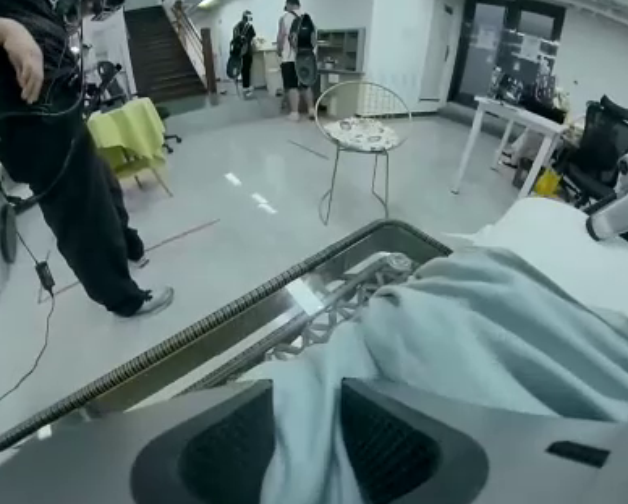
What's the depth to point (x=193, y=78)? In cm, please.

425.2 centimeters

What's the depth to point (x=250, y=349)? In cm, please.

22.5 centimeters

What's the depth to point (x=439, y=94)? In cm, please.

411.4 centimeters

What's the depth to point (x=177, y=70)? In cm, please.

408.1 centimeters

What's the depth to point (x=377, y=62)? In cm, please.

292.1 centimeters

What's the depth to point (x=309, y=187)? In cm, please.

180.6 centimeters

